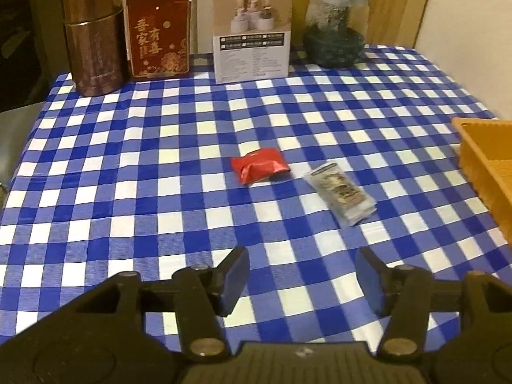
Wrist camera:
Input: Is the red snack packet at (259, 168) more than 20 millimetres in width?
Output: yes
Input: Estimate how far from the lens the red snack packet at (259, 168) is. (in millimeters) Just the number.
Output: 391
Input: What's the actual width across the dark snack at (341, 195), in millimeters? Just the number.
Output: 42
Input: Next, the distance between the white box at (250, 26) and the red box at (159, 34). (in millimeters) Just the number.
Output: 156
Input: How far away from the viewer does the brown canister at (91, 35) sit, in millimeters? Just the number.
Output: 418
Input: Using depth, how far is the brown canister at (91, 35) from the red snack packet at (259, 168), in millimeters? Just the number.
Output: 362
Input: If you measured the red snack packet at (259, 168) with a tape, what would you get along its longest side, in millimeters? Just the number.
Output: 61
